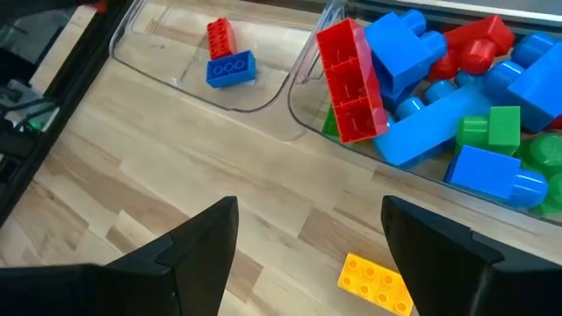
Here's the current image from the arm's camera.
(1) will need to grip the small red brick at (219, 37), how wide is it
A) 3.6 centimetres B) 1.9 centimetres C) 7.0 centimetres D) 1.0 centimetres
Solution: A) 3.6 centimetres
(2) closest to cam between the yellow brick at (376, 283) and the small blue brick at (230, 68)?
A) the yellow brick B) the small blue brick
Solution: A) the yellow brick
